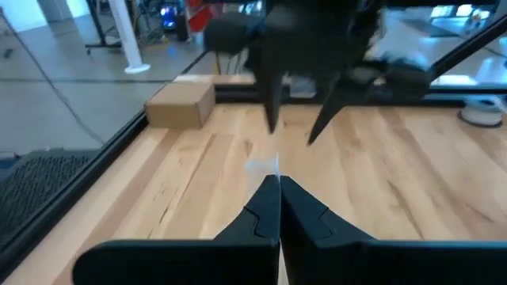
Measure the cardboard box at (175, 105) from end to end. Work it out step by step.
True size ≈ 13.3 cm
Endpoints: (145, 105), (214, 105)
Size in the image = 214 - 145 = 69 px
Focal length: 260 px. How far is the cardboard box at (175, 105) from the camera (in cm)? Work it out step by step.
Distance from the camera = focal length × true size / size in the image = 260 × 13.3 / 69 = 50.1 cm
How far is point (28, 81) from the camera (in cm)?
293.6
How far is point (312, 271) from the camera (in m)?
0.062
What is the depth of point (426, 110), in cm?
50.9
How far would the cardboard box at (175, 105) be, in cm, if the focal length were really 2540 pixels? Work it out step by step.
Distance from the camera = focal length × true size / size in the image = 2540 × 13.3 / 69 = 489.6 cm
